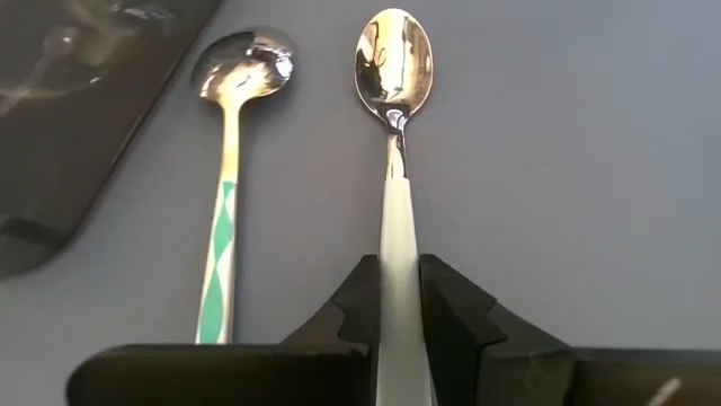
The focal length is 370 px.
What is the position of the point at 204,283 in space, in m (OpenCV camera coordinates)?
(-0.040, 0.019, 0.092)

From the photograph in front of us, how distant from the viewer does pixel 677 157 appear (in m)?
0.11

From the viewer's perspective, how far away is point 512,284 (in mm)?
96

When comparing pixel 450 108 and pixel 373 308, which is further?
pixel 450 108

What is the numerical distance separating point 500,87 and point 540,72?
1.5 centimetres

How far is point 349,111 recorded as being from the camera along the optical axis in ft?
0.37

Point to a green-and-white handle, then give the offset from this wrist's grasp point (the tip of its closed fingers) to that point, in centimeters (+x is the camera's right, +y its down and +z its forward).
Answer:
(223, 241), offset (-4.6, -1.0, -1.5)

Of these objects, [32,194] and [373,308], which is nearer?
[373,308]

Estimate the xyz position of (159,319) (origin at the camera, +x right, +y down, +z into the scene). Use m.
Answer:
(-0.053, 0.029, 0.094)

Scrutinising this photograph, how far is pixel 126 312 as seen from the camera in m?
0.10

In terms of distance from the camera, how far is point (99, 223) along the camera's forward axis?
0.341 feet

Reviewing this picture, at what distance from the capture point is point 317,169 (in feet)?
0.35

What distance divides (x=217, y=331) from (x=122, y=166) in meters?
0.06

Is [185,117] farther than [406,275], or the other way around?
[185,117]

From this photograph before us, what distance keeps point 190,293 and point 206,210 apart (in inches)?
0.91

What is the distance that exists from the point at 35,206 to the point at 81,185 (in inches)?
0.48

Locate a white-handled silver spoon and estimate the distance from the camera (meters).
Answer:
[394, 51], 0.115 meters

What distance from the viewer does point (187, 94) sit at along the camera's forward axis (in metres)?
0.12

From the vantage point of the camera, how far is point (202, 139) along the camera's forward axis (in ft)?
0.36
